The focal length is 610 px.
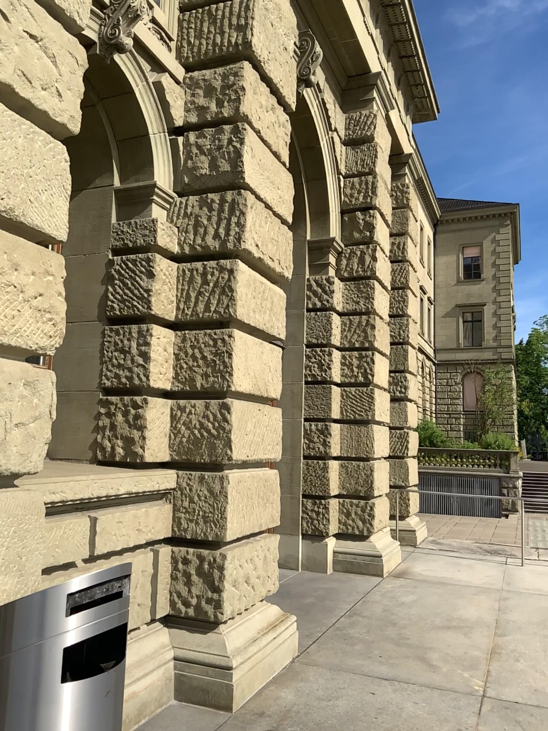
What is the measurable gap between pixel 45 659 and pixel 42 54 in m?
2.34

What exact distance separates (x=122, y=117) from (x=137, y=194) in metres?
0.56

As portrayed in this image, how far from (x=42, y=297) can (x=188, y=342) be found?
1.82 meters

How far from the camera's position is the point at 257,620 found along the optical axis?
4324mm

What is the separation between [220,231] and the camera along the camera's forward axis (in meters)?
4.45

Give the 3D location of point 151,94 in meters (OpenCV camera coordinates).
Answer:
(-0.87, -1.89, 4.38)

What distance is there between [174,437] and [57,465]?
1012 millimetres

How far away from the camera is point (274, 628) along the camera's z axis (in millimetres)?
4391

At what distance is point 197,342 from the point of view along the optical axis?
4.34 meters

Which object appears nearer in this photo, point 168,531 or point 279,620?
point 168,531

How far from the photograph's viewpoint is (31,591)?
2352mm

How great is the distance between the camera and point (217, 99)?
459cm

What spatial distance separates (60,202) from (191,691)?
3.09m

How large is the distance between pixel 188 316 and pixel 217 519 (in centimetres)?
143

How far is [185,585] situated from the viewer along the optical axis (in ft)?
13.5

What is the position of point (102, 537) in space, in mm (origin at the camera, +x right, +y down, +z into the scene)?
(-1004, 1057, 3602)

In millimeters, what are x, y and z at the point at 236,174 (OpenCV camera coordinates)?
(-263, -1342, 4469)

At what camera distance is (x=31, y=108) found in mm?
2514

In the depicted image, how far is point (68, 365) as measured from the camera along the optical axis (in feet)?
14.4
